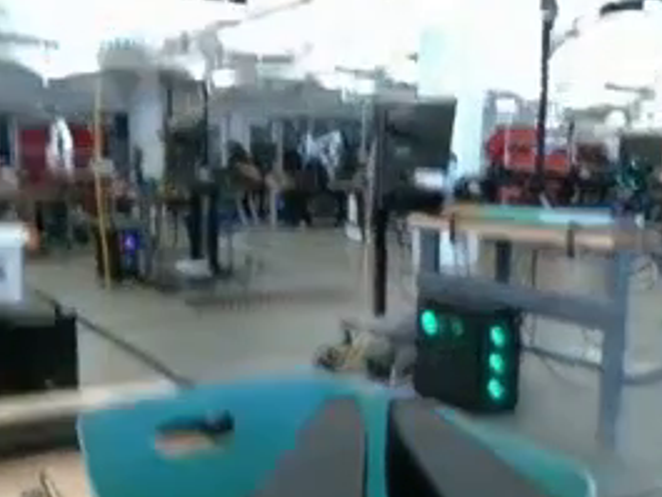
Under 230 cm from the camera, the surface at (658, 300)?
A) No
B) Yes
A
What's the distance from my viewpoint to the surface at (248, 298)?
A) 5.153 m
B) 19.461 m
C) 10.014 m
A
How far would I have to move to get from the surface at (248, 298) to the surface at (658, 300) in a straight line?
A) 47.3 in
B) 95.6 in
B
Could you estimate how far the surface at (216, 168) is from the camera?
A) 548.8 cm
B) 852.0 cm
A
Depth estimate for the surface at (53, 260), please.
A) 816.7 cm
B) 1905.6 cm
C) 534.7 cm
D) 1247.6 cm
C
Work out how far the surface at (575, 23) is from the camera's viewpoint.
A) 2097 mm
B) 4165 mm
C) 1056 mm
B
